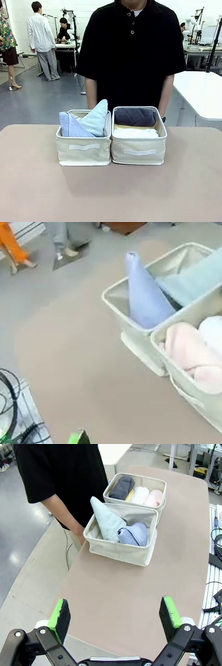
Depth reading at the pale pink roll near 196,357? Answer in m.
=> 0.676 metres
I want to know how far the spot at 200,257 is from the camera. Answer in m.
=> 0.923 metres
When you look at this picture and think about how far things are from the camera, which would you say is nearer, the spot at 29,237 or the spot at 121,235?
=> The spot at 121,235
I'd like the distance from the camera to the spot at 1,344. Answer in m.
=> 3.035 metres
